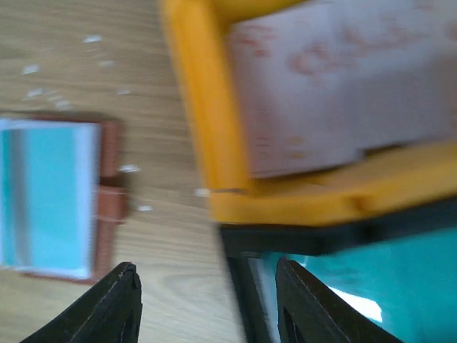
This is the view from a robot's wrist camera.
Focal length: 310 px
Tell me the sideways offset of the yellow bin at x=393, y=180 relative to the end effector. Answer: 6.3 centimetres to the right
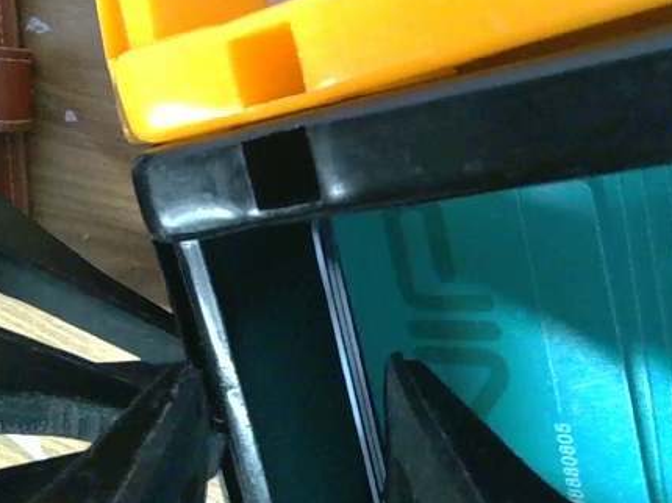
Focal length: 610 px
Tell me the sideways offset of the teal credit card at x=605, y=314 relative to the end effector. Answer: 5.6 centimetres to the right
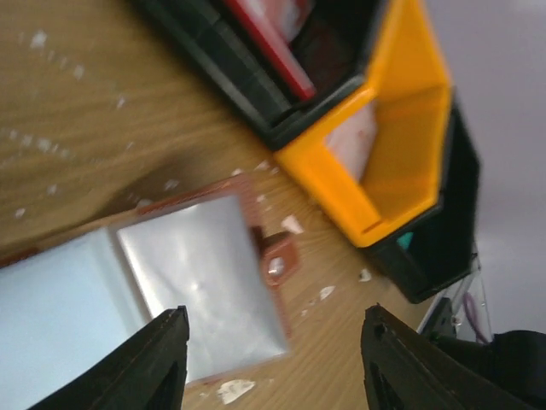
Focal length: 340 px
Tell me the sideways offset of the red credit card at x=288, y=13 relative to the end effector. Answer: 1.2 centimetres to the right
